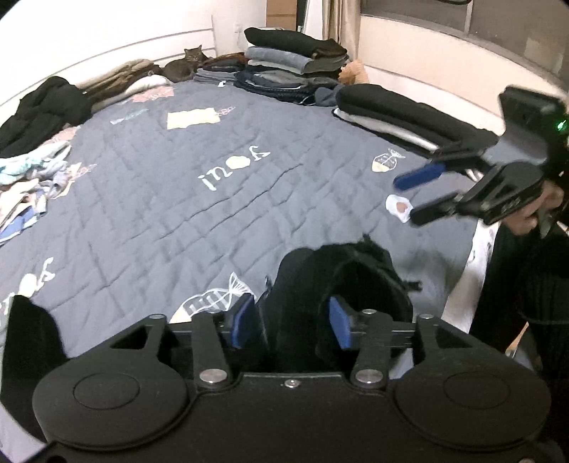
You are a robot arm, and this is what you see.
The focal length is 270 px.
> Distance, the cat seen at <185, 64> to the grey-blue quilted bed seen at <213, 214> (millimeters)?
Around 1362 mm.
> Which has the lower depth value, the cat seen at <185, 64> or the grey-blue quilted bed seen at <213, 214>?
Should be the grey-blue quilted bed.
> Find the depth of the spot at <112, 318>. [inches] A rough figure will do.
It's about 13 in away.
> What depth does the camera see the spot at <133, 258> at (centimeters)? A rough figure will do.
Around 40 cm.
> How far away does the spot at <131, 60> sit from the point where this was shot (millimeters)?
Looks like 1129 mm.
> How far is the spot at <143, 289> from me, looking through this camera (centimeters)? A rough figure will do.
36 cm.
